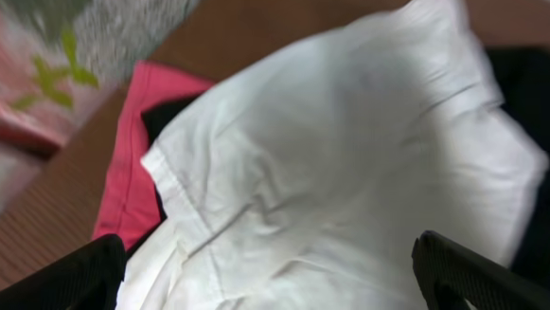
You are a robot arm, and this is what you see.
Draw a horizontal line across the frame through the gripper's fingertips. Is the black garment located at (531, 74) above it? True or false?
True.
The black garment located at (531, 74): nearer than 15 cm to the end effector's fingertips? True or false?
False.
